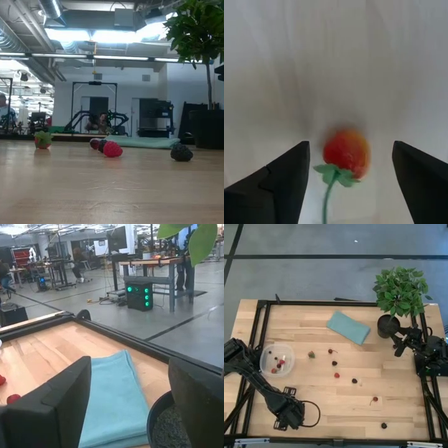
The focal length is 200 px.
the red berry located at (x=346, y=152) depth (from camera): 108 mm
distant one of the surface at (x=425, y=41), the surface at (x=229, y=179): The surface at (x=229, y=179)
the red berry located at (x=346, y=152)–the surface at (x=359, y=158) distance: 8 mm
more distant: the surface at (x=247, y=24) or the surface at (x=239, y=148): The surface at (x=239, y=148)
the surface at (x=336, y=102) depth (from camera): 115 mm
